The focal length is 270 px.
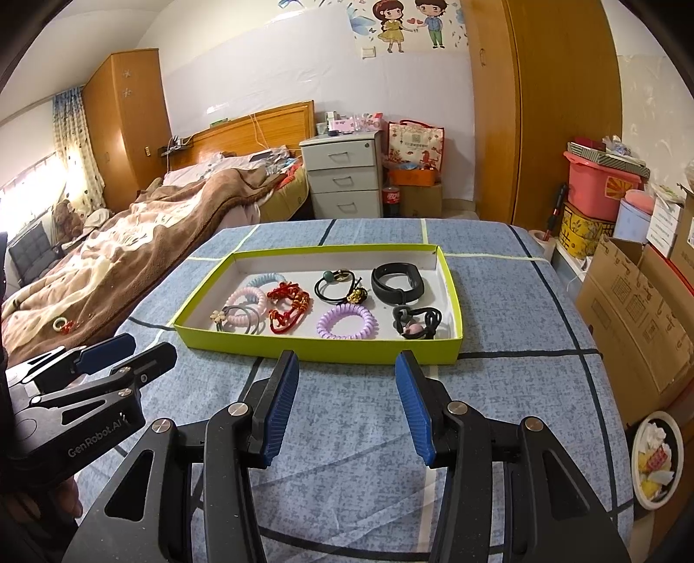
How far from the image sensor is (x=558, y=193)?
2.460ft

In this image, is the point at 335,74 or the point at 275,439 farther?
the point at 335,74

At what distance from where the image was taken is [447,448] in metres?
0.06

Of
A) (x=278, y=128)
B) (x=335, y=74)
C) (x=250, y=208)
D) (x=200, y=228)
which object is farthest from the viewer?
(x=278, y=128)

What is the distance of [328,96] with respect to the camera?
1442mm

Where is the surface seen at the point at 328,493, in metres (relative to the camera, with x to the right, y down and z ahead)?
(-0.011, 0.132, 0.136)

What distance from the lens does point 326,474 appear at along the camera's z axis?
148 mm

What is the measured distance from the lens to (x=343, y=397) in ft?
0.65

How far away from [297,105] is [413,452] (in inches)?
74.37

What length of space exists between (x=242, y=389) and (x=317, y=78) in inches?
75.38

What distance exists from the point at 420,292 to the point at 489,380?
4.53 inches

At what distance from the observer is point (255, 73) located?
139.3 cm

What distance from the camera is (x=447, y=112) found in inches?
52.38

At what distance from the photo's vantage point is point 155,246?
0.64 metres

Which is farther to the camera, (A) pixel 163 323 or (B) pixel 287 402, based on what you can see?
(A) pixel 163 323

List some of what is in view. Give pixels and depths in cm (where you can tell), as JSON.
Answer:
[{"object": "red knotted bracelet", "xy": [289, 310]}, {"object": "pink bin", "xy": [601, 184]}, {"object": "lime-green tray", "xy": [330, 349], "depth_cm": 21.0}, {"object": "bowl", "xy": [657, 459]}, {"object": "black band", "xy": [397, 284]}, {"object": "purple coil tie", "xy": [346, 321]}]

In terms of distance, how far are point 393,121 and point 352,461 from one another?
181.3cm

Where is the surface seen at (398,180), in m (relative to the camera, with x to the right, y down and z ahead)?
(0.320, -0.668, 1.493)
